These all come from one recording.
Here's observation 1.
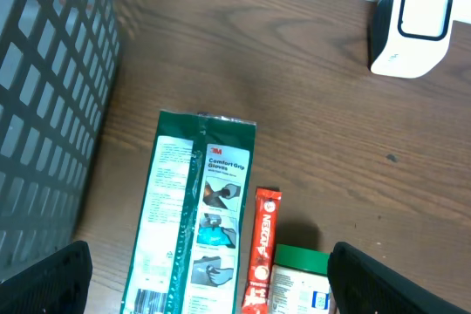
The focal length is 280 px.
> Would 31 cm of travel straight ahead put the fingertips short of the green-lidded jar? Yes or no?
no
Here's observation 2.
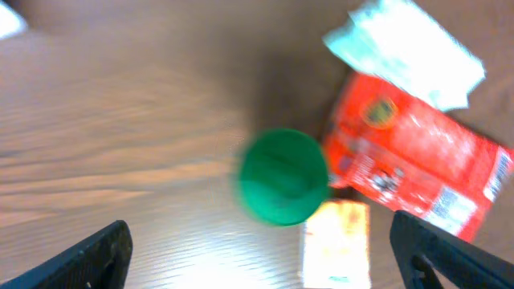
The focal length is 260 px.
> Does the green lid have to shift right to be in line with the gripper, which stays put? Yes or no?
no
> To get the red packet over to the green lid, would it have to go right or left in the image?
left
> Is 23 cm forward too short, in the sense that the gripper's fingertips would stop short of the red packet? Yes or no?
no
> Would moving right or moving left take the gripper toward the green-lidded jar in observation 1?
right
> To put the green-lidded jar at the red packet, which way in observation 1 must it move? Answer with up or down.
up
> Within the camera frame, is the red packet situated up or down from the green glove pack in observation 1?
up
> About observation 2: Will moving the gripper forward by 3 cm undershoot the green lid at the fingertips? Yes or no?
yes
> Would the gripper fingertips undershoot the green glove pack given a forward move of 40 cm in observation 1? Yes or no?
no
